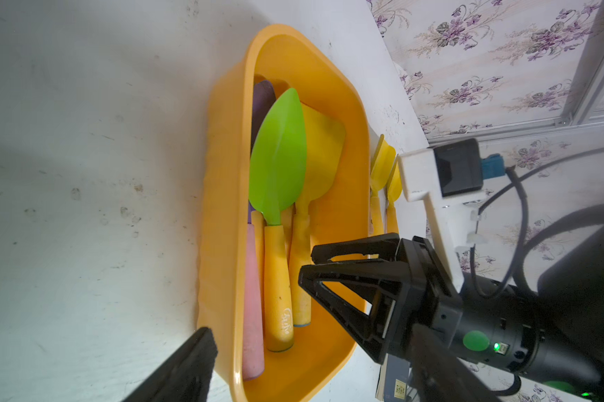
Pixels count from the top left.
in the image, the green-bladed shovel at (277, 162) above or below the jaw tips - above
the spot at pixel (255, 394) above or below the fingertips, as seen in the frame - below
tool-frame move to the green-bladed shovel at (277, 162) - 0.035 m to the left, 0.028 m up and 0.134 m forward
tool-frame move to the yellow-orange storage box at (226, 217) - 0.054 m to the left, 0.019 m up and 0.059 m forward
